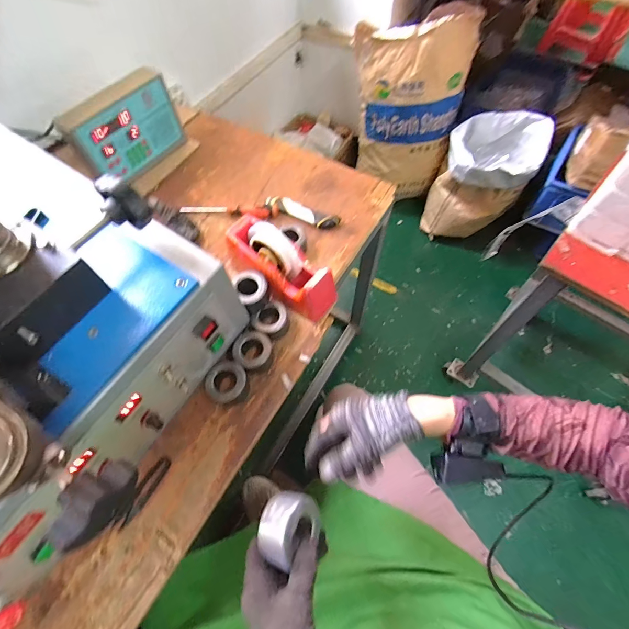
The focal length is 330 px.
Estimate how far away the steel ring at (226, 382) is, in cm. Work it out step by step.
Endpoints: (226, 360), (226, 405)
True size ≈ 6.9 cm
Apparent size = 405 - 360 = 45 px
Distance from the camera = focal length × true size / apparent size = 330 × 6.9 / 45 = 50.6 cm
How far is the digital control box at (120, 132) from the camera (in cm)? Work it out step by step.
Endpoints: (65, 140), (164, 80)
True size ≈ 24.1 cm
Apparent size = √((164 - 65)² + (140 - 80)²) = 116 px
Distance from the camera = focal length × true size / apparent size = 330 × 24.1 / 116 = 68.6 cm
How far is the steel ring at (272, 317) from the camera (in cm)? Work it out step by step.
Endpoints: (251, 319), (288, 319)
True size ≈ 6.3 cm
Apparent size = 288 - 251 = 37 px
Distance from the camera = focal length × true size / apparent size = 330 × 6.3 / 37 = 56.2 cm
